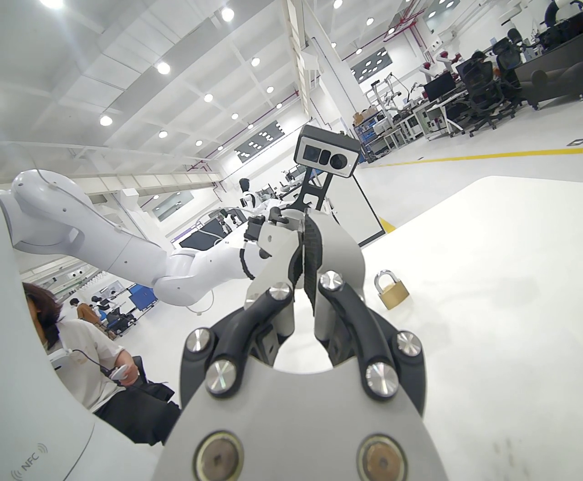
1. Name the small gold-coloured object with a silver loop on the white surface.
It is a padlock.
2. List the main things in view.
In view are a robot gripper, a white robot arm, a padlock on a white surface, a seated person, and office chairs and desks in the background.
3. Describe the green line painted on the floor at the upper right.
The line on the floor at the upper right is yellow, not green.
4. I need to know if point (397, 68) is closer than 1000 centimetres to the camera. Format: JSON
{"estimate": true}
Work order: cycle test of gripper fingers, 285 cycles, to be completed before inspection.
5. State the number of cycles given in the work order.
The work order gives 285 cycles.
